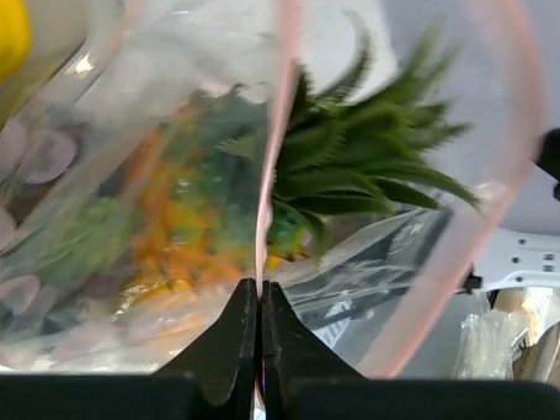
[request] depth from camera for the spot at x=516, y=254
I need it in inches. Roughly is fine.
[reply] about 17 in
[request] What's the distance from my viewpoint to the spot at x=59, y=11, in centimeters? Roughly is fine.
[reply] about 26 cm
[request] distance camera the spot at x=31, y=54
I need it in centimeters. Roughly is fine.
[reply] about 28 cm
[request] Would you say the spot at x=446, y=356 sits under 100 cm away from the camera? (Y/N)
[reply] Y
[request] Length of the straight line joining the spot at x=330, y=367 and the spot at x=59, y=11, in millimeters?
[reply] about 261 mm
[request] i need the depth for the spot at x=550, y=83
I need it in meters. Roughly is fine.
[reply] about 0.61 m
